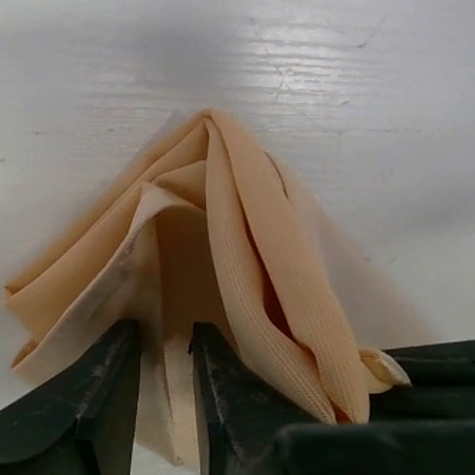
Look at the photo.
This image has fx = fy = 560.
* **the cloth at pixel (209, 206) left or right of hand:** right
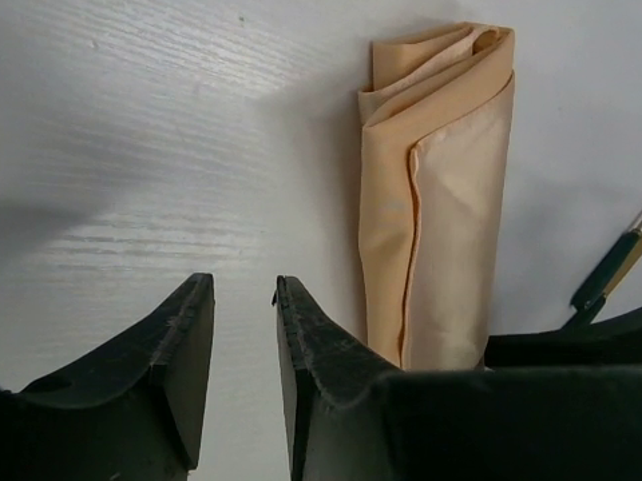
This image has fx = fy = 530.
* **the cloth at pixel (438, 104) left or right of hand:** right
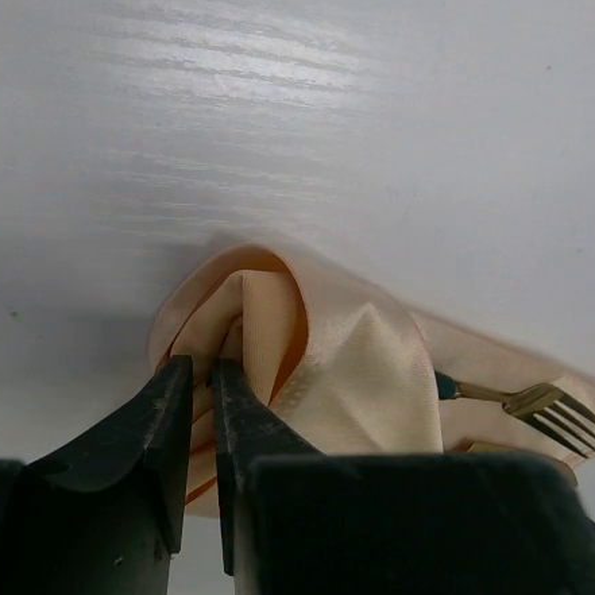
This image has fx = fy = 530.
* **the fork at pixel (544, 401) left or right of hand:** right
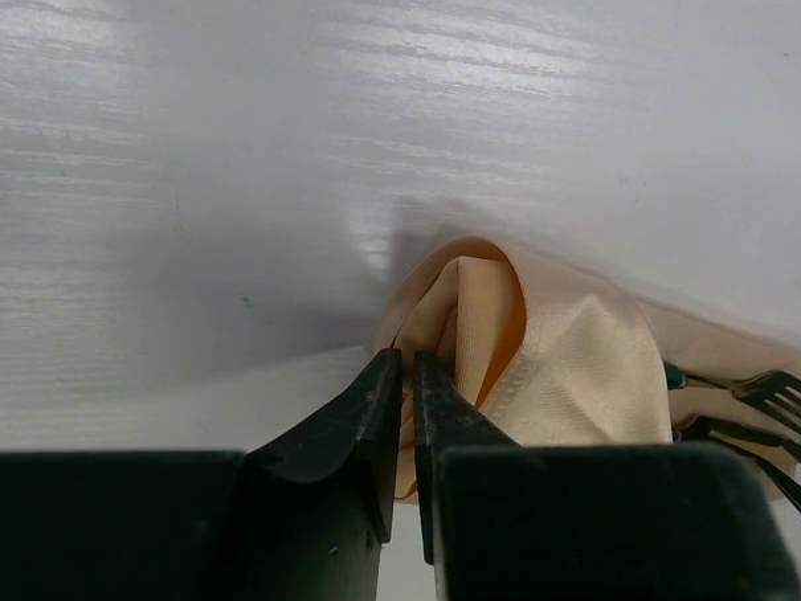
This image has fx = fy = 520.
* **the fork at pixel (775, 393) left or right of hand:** right
